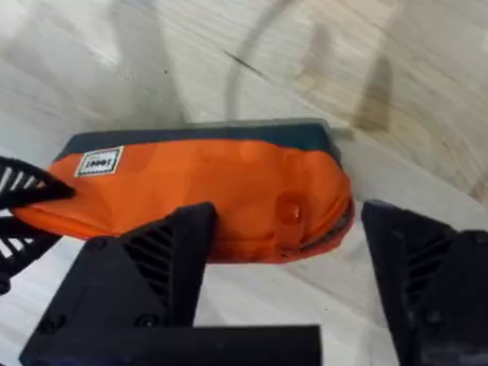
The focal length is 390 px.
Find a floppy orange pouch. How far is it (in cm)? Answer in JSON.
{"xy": [261, 168], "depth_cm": 23.0}
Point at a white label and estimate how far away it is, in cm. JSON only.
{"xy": [98, 163], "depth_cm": 26.4}
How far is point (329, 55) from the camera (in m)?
0.254
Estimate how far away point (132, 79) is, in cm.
28.4
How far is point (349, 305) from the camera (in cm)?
33.2
